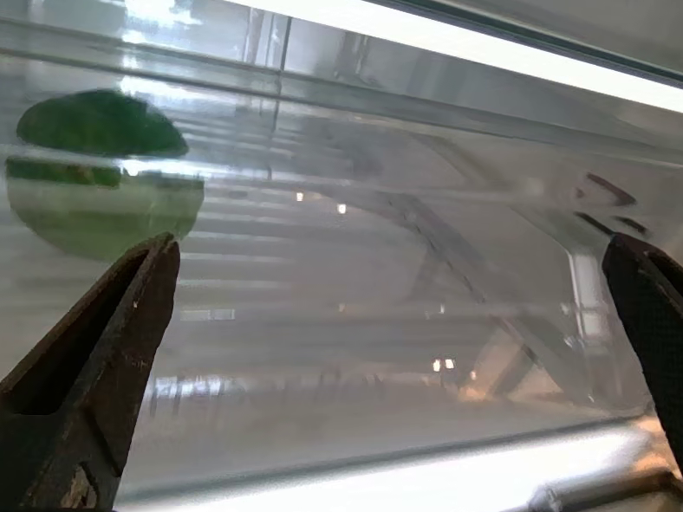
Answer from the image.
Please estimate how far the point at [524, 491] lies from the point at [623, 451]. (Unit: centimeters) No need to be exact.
about 6 centimeters
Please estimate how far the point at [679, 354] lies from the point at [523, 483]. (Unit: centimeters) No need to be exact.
about 21 centimeters
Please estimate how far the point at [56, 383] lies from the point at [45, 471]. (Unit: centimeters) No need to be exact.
about 2 centimeters
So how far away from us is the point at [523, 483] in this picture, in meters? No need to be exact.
about 0.27 meters
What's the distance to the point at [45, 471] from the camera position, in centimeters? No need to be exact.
about 7 centimeters
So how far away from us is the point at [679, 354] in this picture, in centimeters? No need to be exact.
about 9 centimeters
